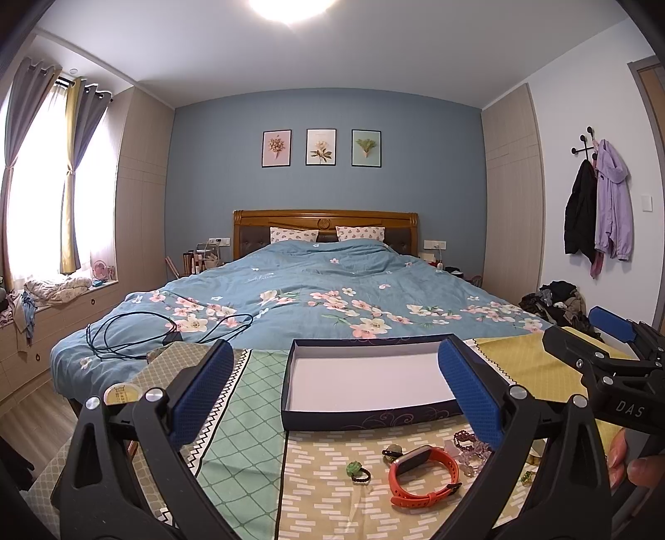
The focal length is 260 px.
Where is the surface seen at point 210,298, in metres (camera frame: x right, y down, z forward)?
(-0.570, 0.140, 1.064)

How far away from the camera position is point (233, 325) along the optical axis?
80.6 cm

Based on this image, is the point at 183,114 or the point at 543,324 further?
the point at 183,114

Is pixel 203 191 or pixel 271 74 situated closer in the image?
pixel 271 74

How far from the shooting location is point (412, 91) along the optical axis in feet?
7.189

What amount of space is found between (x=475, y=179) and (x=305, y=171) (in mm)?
1845

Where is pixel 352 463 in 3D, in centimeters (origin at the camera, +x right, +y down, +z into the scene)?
(1.7, 18.9, 19.4)

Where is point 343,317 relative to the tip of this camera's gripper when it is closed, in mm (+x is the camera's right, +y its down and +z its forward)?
(25, 111, 605)

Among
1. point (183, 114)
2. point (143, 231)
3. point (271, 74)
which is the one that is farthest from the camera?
point (183, 114)

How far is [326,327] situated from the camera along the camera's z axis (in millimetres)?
670

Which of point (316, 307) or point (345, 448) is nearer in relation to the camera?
point (345, 448)

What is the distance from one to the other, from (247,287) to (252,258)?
29.33 inches

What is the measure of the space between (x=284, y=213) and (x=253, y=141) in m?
0.872

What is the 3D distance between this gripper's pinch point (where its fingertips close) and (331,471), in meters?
0.173

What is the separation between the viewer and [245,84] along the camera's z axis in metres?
2.049

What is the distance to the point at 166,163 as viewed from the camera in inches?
91.30

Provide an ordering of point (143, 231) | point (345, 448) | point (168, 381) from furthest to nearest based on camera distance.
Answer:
point (143, 231) > point (168, 381) > point (345, 448)

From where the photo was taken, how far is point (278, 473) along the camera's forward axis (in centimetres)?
18.0

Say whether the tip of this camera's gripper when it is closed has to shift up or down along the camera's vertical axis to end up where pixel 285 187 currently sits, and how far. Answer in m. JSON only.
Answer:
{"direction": "up", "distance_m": 0.833}

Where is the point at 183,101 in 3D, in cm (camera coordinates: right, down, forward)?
(-175.9, -192.7, 211.6)

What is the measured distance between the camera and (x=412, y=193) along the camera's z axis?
2.433 metres

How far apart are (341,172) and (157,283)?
2.316 m

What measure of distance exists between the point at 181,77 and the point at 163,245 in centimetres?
185.9

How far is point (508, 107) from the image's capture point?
5.731 feet

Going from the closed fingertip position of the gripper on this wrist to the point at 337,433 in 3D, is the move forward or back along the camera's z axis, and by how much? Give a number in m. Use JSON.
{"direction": "forward", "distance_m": 0.117}

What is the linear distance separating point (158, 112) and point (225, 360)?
10.454ft

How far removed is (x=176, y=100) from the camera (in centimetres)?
203.4
